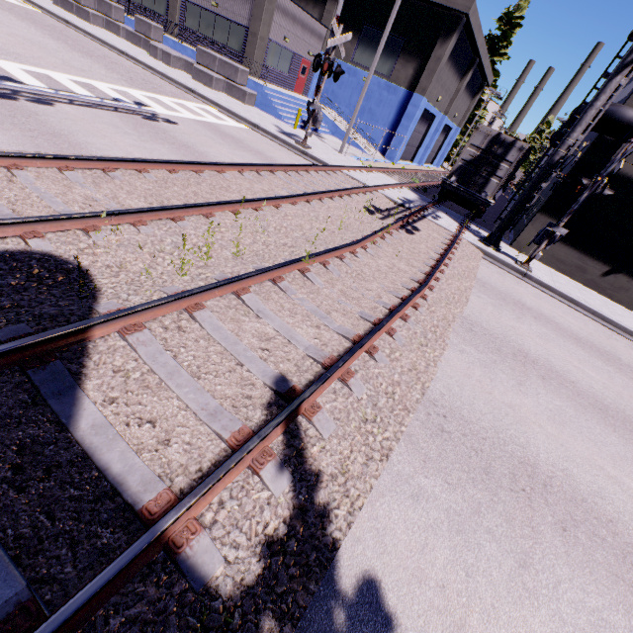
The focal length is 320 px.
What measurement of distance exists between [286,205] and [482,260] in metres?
8.76

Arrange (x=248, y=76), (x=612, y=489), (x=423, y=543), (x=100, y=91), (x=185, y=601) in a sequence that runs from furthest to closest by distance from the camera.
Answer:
(x=248, y=76), (x=100, y=91), (x=612, y=489), (x=423, y=543), (x=185, y=601)

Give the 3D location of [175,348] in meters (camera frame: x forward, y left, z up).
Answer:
(3.73, 1.66, -0.38)

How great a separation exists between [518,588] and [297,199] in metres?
9.26

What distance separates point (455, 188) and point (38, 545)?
18541 millimetres

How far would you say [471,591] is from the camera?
9.95 feet

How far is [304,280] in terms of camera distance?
6.20 metres

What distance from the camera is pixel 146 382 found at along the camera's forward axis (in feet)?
10.8

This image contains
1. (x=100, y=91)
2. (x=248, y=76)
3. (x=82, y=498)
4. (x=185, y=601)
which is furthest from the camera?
(x=248, y=76)

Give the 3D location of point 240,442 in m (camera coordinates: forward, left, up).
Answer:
(3.02, 0.72, -1.20)

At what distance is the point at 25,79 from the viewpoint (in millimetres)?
9688

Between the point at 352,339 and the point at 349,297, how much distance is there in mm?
1463

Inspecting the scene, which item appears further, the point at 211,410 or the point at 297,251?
the point at 297,251

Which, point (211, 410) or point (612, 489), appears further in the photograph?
point (612, 489)

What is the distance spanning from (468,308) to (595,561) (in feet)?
18.9

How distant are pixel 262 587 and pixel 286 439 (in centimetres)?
121

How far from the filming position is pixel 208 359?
150 inches

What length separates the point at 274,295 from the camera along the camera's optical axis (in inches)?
212

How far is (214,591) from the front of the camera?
88.4 inches

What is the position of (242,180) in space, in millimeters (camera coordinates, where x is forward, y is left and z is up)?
(9328, 2172, 4008)

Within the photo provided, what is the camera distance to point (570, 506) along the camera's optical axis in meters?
4.34

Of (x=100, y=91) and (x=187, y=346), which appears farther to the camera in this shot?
(x=100, y=91)

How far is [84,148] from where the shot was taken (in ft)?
24.5
